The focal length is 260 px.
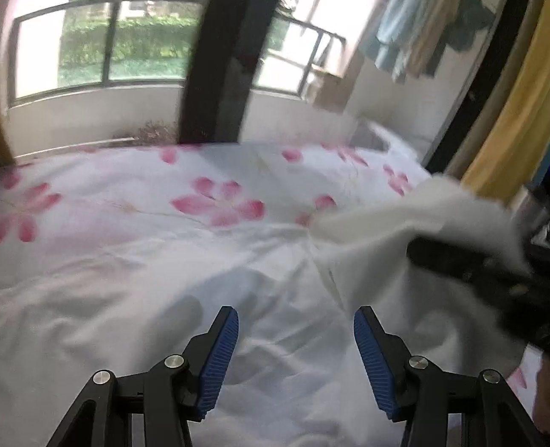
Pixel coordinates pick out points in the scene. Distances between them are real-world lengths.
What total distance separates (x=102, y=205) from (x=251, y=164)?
0.214m

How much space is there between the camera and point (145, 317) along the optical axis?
16.5cm

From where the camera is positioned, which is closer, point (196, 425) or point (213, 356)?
point (213, 356)

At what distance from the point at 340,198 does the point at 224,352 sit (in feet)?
1.005

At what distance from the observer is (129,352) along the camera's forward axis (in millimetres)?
141

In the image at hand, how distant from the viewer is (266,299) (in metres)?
0.209

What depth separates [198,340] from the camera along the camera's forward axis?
0.089m

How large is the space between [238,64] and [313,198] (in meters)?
0.253

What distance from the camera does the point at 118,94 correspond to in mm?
1249

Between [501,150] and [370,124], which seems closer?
[501,150]

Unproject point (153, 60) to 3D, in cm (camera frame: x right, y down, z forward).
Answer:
(-79.7, -106.4, 132.4)

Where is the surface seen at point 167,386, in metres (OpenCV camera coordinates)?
(-0.034, 0.048, 0.063)

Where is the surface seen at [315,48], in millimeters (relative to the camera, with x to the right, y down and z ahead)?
(279, -1365, 1692)

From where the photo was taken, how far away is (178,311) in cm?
17.8

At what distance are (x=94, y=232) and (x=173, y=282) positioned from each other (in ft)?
0.332

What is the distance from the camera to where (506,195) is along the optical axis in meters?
0.519

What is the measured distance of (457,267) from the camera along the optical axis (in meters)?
0.107

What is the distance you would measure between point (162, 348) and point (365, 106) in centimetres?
228.9

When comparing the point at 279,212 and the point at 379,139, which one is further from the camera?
the point at 379,139

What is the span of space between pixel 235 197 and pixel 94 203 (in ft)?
0.548

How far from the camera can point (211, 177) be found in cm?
32.8

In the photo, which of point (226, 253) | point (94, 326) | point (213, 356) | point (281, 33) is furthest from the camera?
point (281, 33)

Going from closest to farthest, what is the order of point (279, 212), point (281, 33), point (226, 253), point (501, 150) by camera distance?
1. point (226, 253)
2. point (279, 212)
3. point (501, 150)
4. point (281, 33)
